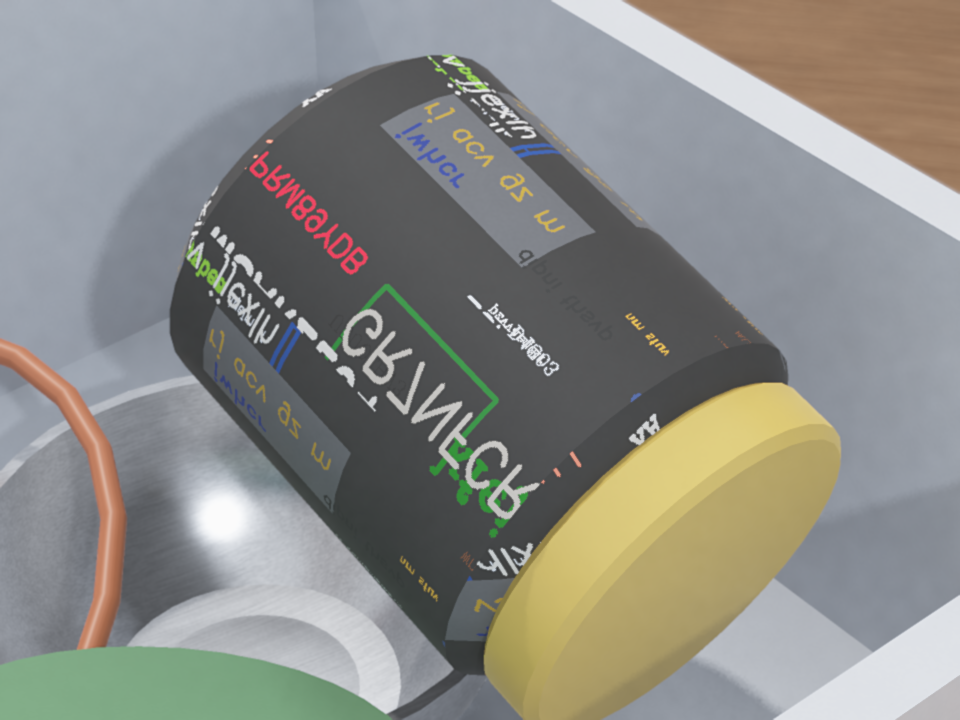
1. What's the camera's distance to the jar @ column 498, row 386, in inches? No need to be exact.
16 inches
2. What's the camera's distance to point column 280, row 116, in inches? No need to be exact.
25 inches
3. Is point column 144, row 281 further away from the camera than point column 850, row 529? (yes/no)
yes
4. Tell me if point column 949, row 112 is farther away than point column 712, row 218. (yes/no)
yes
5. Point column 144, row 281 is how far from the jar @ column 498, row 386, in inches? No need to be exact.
9 inches
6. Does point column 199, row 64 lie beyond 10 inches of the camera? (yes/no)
yes
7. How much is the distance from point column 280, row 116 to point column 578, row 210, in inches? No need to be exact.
8 inches
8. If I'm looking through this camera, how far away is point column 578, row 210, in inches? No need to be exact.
17 inches
